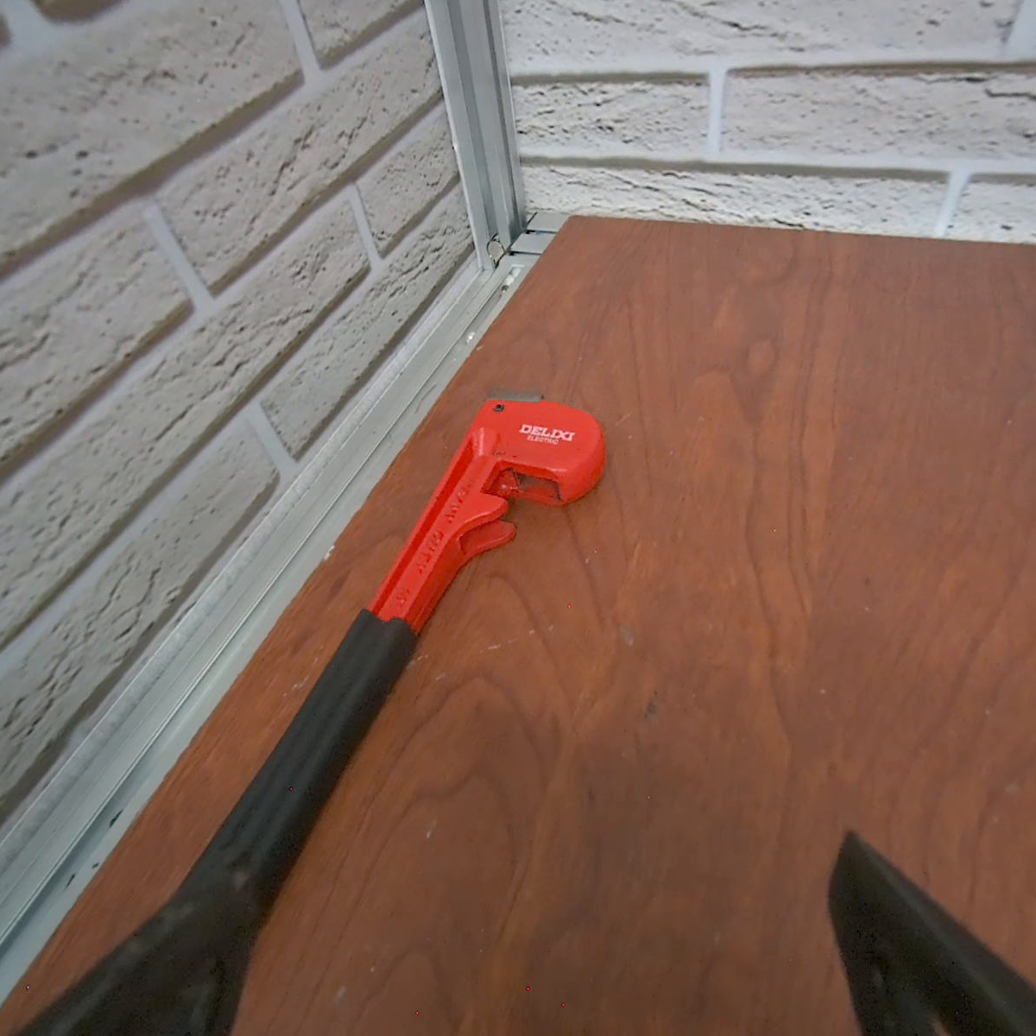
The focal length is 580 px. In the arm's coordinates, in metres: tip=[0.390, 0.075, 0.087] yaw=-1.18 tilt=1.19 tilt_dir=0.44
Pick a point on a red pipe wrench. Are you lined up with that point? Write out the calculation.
Red pipe wrench: at (495, 484)
Where the gripper would land if lowered vertically: (580, 953)
Error right in the picture ≈ -0.027 m
Error up in the picture ≈ 0.148 m
Picture right, in the arm's axes = (cos(yaw), sin(yaw)) = (cos(-1.18), sin(-1.18)) = (0.381, -0.925)
Picture up, in the arm's axes = (-sin(yaw), cos(yaw)) = (0.925, 0.381)
Move = error right * picture right + error up * picture up = -0.027 * (0.381, -0.925) + 0.148 * (0.925, 0.381) = (0.127, 0.081) m
New position = tip + move = (0.390, 0.075) + (0.127, 0.081) = (0.517, 0.156) m
Length of the move = sqrt(0.127^2 + 0.081^2) = 0.151 m
Lined up (within 0.02 m)? 0.151 >= 0.02, so no
